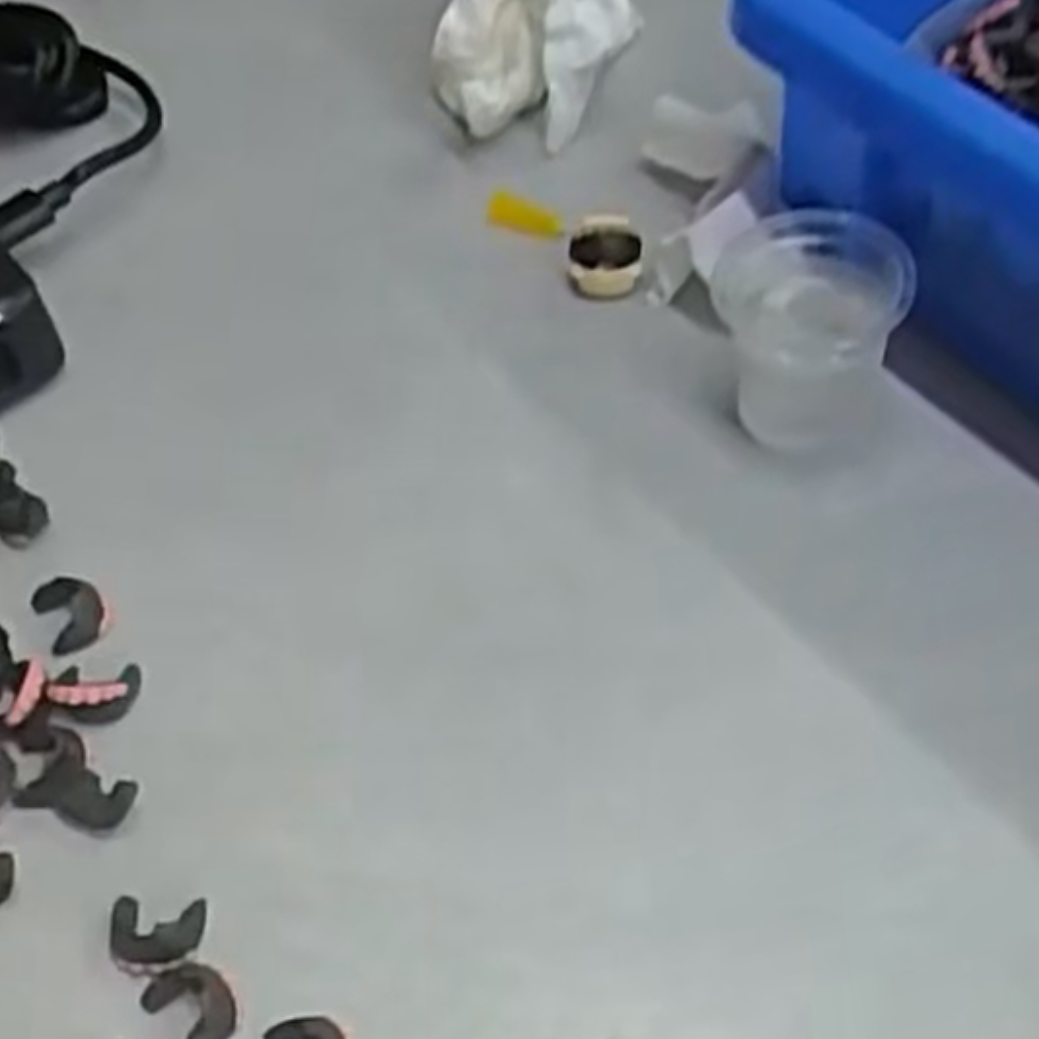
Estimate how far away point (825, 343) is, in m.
0.28
